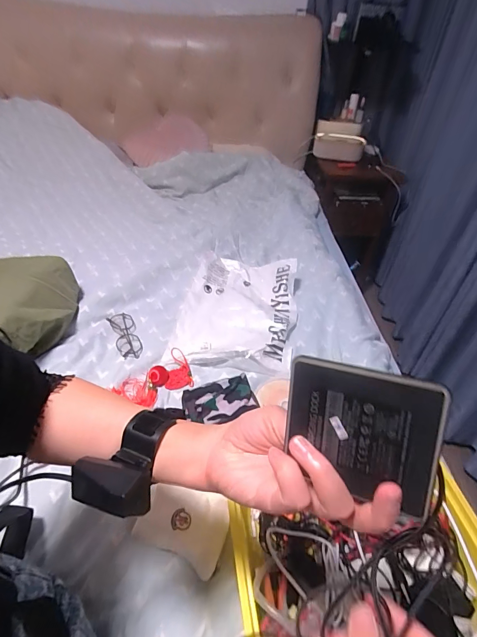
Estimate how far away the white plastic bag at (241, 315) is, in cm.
83.7
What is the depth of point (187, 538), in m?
0.467
